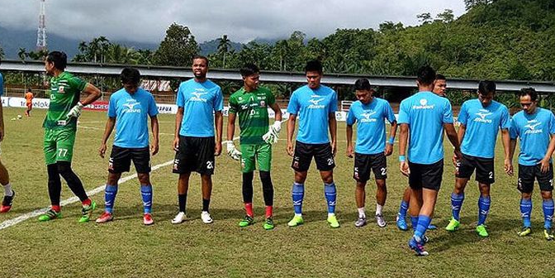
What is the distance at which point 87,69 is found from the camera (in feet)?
152

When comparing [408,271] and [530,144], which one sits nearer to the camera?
[408,271]

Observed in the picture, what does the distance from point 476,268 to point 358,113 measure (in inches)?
100.0

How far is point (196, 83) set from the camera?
6.84 metres

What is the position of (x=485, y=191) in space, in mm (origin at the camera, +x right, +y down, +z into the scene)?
(2696, 680, 6767)

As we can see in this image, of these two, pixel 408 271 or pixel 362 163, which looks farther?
pixel 362 163

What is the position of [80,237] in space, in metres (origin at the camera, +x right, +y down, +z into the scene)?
(-2.22, 1.11, 6.05)

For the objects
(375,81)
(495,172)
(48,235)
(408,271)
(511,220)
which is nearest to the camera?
(408,271)

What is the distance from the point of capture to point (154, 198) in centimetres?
840

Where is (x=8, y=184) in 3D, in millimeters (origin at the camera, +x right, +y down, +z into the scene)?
(-3634, 618, 7269)

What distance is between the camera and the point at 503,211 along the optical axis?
816 centimetres

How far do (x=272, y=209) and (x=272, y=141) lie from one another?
0.95 metres

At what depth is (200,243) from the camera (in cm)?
595

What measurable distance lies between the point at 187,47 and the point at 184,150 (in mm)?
73997

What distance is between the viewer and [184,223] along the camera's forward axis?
6.85 m

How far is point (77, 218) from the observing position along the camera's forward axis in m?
6.94

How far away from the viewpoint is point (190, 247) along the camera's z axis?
5781 millimetres

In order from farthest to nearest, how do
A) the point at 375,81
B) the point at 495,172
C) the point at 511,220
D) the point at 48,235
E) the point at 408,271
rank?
the point at 375,81, the point at 495,172, the point at 511,220, the point at 48,235, the point at 408,271

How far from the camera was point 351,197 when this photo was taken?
9.17 meters

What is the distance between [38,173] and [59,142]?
422cm

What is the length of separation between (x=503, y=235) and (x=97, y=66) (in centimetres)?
4414

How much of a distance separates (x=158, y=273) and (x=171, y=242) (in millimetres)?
1045

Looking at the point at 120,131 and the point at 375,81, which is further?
the point at 375,81
